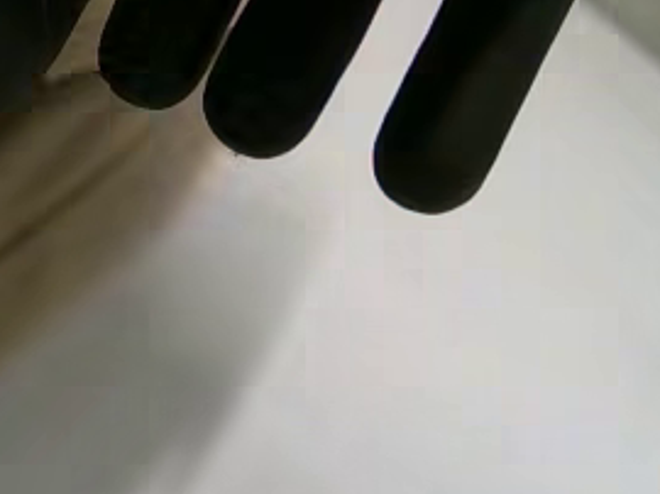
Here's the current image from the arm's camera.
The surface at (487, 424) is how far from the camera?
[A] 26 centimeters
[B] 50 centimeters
A
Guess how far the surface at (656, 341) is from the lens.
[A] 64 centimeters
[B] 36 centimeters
B
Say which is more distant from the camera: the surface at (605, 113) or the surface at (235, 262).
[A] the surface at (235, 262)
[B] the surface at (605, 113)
B
